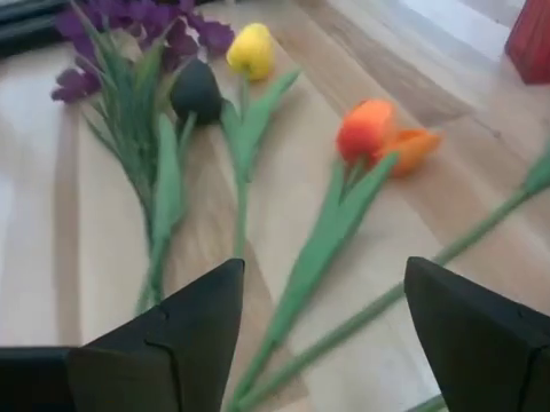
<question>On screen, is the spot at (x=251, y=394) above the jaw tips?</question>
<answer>no</answer>
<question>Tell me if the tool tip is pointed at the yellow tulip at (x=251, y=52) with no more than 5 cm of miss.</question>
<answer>no</answer>
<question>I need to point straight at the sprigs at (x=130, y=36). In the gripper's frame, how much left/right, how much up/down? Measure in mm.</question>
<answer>left: 154 mm, up: 84 mm</answer>
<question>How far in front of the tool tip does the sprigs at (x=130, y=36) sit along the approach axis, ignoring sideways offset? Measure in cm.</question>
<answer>~26 cm</answer>
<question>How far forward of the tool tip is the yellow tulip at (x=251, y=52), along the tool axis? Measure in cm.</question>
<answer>~20 cm</answer>
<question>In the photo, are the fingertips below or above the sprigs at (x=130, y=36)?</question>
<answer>below</answer>
